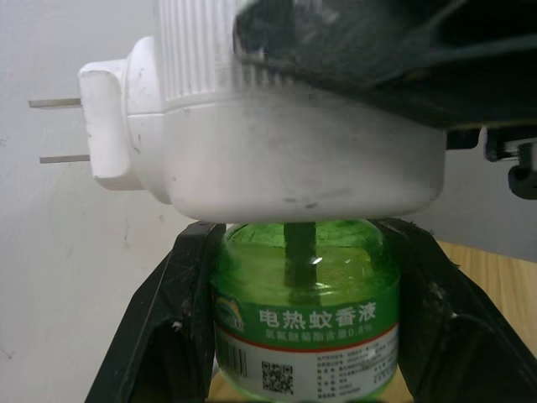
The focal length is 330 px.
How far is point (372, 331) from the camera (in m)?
0.061
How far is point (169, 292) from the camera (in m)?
0.062
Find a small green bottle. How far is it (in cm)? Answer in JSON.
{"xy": [306, 318], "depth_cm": 5.8}
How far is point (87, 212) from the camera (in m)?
0.172
